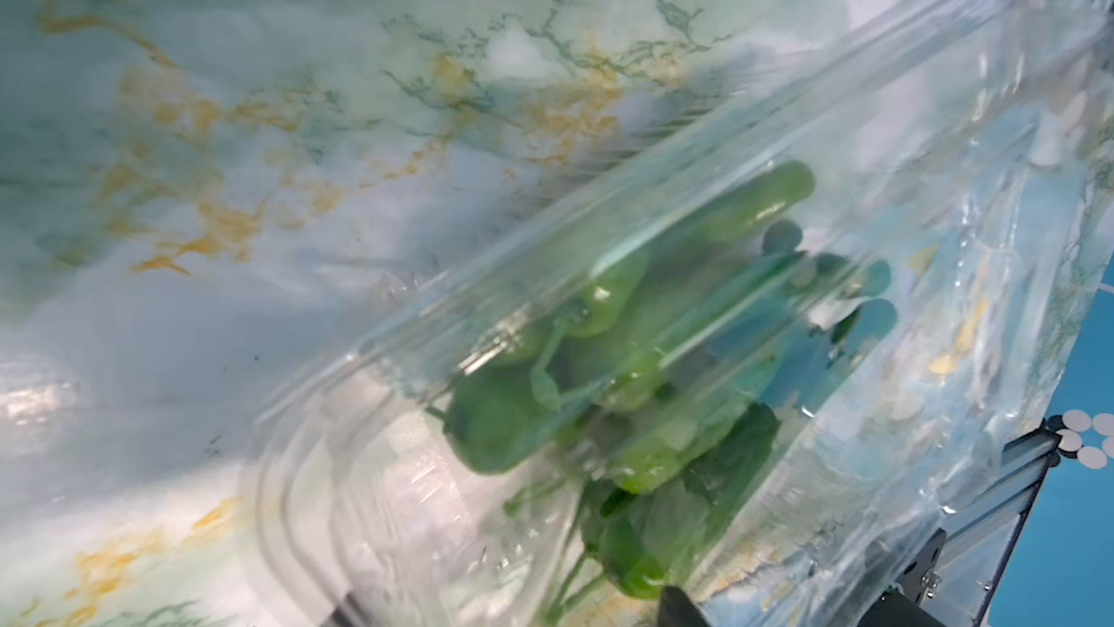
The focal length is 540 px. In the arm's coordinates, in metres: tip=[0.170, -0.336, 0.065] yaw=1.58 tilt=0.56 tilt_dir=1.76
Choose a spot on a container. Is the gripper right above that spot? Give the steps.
Container: at (544, 486)
Where the gripper would land: (397, 471)
Error right in the picture ≈ 0.041 m
Error up in the picture ≈ -0.017 m
Picture right, in the arm's axes = (cos(yaw), sin(yaw)) = (cos(1.58), sin(1.58)) = (-0.009, 1.000)
Picture up, in the arm's axes = (-sin(yaw), cos(yaw)) = (-1.000, -0.009)
Move = error right * picture right + error up * picture up = 0.041 * (-0.009, 1.000) + (-0.017) * (-1.000, -0.009) = (0.017, 0.041) m
New position = tip + move = (0.170, -0.336) + (0.017, 0.041) = (0.187, -0.295) m
Distance to move = sqrt(0.017^2 + 0.041^2) = 0.044 m
Lined up (within 0.02 m)? 0.044 >= 0.02, so no
